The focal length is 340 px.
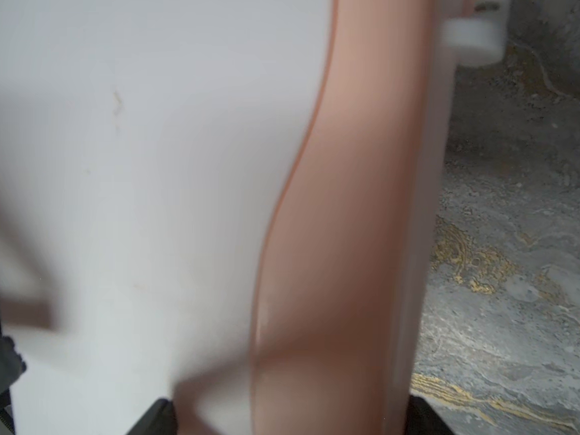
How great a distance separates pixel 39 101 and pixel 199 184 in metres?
0.056

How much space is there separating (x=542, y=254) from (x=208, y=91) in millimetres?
195

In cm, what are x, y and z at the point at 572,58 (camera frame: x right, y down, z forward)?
(13.7, -7.2, 16.5)

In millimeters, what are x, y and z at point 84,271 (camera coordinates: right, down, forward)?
(-59, 15, 97)

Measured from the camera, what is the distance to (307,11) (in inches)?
2.21

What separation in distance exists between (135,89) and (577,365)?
241 millimetres

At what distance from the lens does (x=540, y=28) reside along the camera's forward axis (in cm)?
16.8

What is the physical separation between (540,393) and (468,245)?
0.292 ft

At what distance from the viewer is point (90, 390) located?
110 millimetres

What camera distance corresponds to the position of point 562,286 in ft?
0.586

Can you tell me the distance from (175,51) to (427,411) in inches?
3.78

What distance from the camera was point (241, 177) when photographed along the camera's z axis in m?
0.066

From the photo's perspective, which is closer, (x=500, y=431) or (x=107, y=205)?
(x=107, y=205)

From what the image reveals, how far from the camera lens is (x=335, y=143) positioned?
0.190 ft

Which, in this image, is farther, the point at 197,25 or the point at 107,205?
the point at 107,205

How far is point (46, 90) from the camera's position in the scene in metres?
0.089

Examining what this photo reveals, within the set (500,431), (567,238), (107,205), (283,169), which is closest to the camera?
(283,169)

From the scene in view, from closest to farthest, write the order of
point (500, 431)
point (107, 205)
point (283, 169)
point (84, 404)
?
point (283, 169) < point (107, 205) < point (84, 404) < point (500, 431)

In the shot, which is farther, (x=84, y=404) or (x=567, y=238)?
(x=567, y=238)

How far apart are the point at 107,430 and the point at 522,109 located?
0.741ft

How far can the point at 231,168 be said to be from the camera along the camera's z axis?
0.067m

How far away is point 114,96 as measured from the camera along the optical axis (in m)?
0.078

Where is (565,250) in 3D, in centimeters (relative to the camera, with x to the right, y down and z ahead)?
(14.5, 1.6, 17.6)
